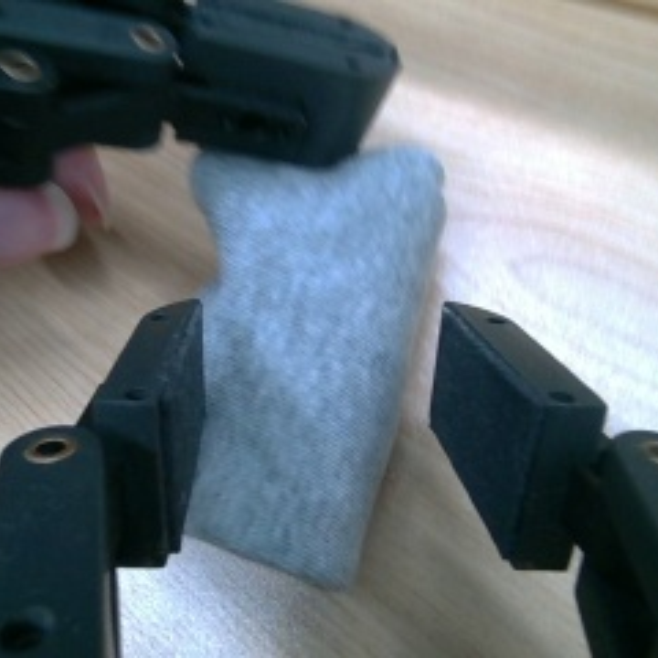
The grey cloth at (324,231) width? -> 31 mm
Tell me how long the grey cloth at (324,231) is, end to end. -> 65 mm
